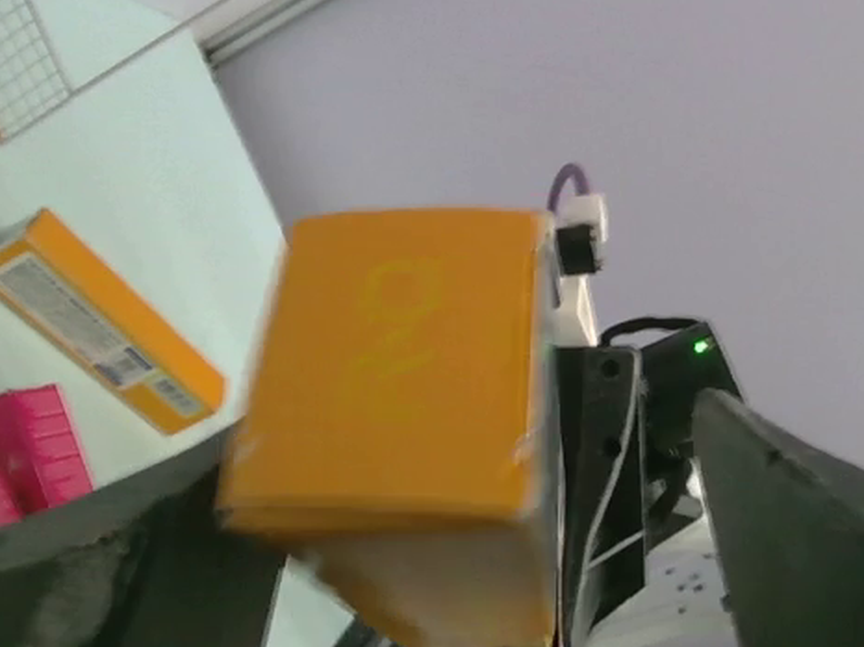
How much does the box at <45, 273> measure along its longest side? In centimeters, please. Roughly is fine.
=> 18 cm.
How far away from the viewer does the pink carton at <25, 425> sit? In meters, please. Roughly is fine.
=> 0.41 m.
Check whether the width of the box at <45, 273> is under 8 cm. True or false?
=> True.
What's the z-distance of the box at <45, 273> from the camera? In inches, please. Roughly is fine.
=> 18 in.
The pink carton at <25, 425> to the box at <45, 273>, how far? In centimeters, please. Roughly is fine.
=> 11 cm.
